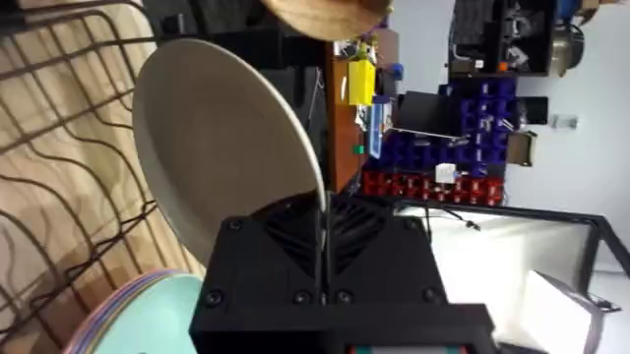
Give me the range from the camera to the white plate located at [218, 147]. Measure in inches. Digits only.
8.9
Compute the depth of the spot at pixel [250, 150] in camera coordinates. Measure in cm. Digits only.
21.6
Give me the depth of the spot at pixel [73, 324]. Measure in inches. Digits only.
11.5
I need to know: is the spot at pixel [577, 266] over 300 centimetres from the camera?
Nope
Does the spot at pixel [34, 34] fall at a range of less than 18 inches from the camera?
Yep
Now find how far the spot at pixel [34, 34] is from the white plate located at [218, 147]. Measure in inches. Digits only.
6.6
